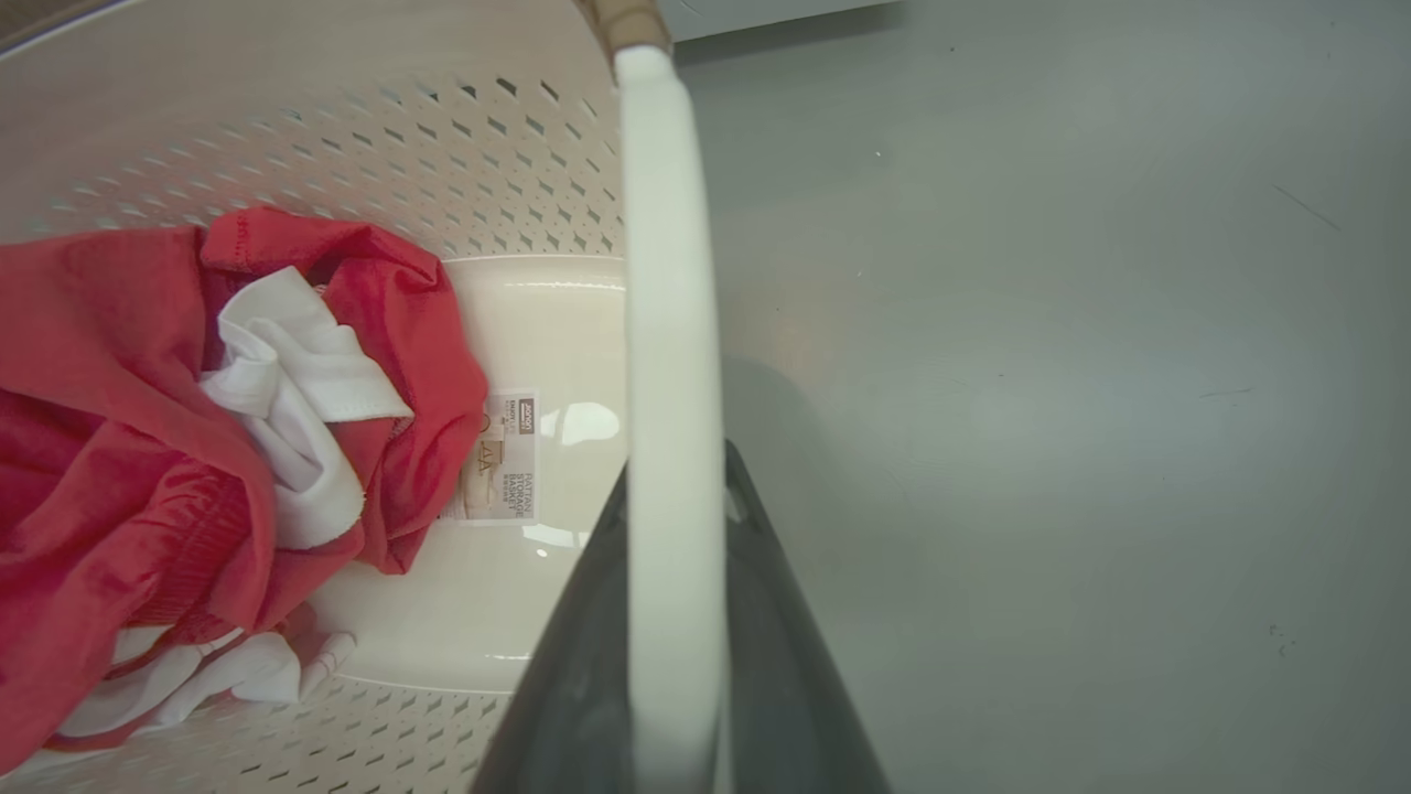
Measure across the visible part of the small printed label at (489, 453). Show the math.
Physical size ≈ 5.6 cm
Edge pixels: (489, 395), (489, 524)
Size in pixels = 524 - 395 = 129 px
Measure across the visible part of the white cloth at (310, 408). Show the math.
Physical size ≈ 8.6 cm
Edge pixels: (251, 283), (360, 512)
Size in pixels = sqrt((360 - 251)^2 + (512 - 283)^2) = 254 px
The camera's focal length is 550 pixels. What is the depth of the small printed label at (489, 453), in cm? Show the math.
Distance from the camera = focal length * physical size / size in pixels = 550 * 5.6 / 129 = 23.9 cm
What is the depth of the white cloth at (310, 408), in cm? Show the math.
Distance from the camera = focal length * physical size / size in pixels = 550 * 8.6 / 254 = 18.6 cm
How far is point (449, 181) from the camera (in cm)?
19.3
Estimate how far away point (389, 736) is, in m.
0.208
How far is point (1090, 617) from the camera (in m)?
0.190
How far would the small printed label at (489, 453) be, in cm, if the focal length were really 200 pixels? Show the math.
Distance from the camera = focal length * physical size / size in pixels = 200 * 5.6 / 129 = 8.7 cm
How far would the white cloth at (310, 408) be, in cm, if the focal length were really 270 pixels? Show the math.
Distance from the camera = focal length * physical size / size in pixels = 270 * 8.6 / 254 = 9.1 cm
